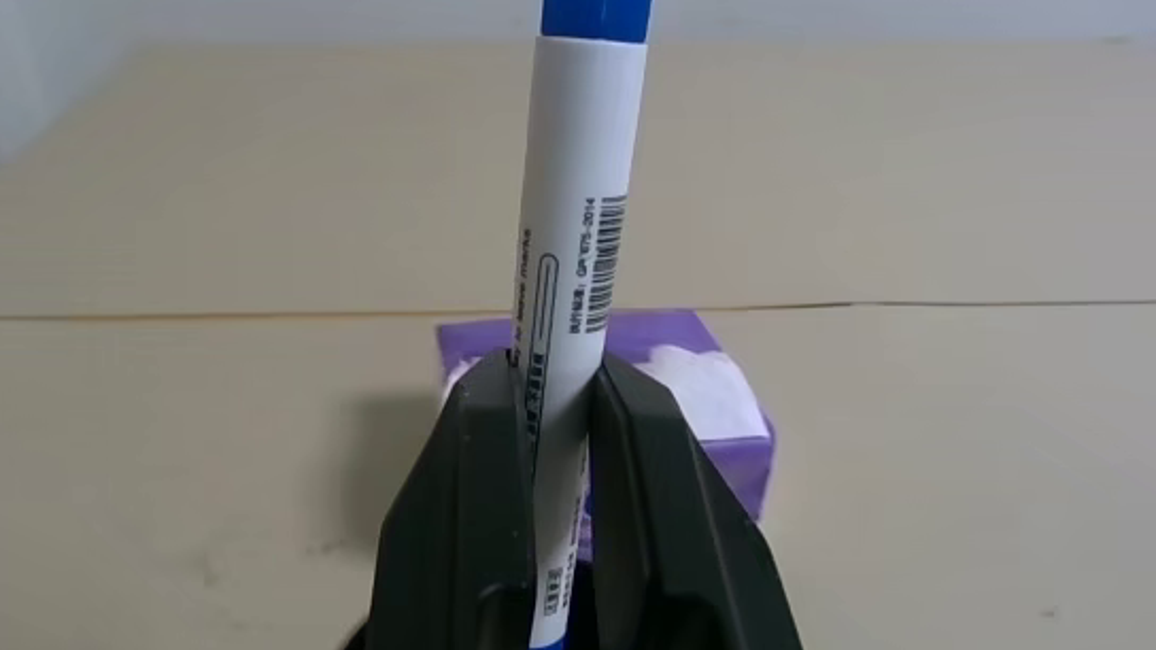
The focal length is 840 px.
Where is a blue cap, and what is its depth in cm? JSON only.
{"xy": [583, 5], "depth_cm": 10.4}
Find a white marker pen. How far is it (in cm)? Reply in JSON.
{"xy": [591, 45], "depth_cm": 10.5}
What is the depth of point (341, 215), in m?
0.556
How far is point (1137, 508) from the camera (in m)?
0.348
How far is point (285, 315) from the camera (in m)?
0.460
